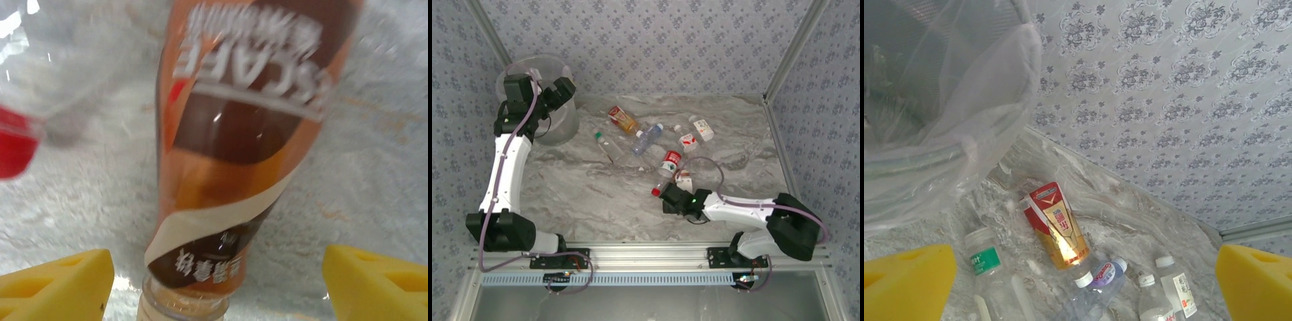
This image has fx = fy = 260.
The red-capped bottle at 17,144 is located 8.1 cm from the end effector's fingertips.
